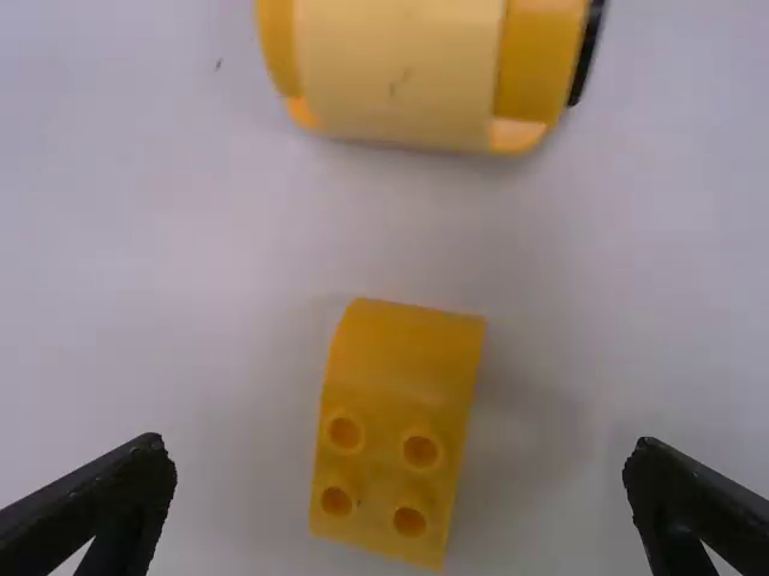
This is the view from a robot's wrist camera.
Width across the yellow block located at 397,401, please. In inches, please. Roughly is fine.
About 1 inch.
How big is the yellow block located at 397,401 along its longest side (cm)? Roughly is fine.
About 6 centimetres.
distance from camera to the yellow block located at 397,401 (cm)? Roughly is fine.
About 9 centimetres.
